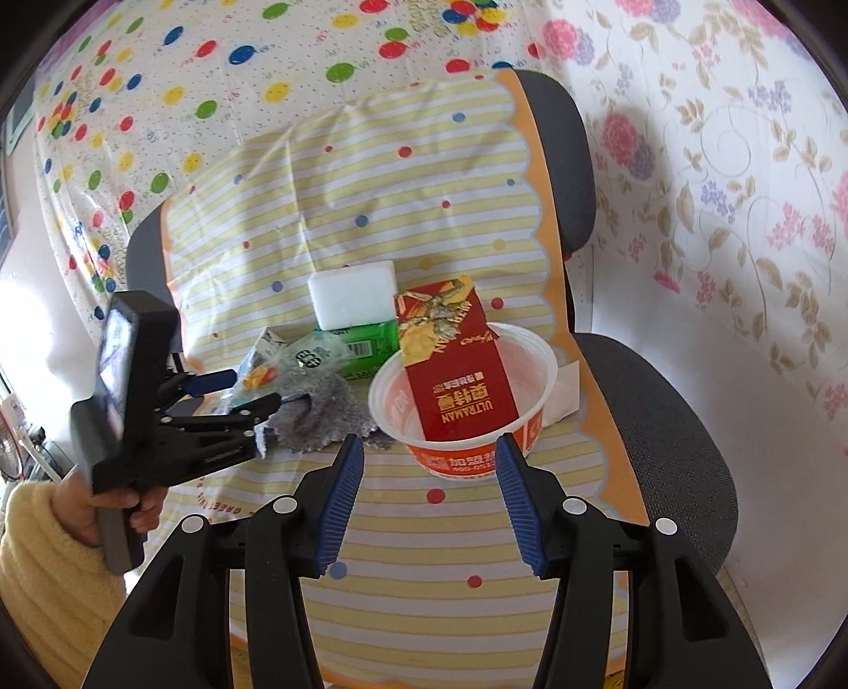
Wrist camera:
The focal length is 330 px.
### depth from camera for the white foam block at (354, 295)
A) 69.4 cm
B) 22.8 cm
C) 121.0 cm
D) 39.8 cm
D) 39.8 cm

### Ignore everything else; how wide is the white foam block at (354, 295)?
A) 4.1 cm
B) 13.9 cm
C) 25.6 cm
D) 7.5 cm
D) 7.5 cm

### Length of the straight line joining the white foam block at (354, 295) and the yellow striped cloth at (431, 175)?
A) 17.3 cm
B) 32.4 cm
A) 17.3 cm

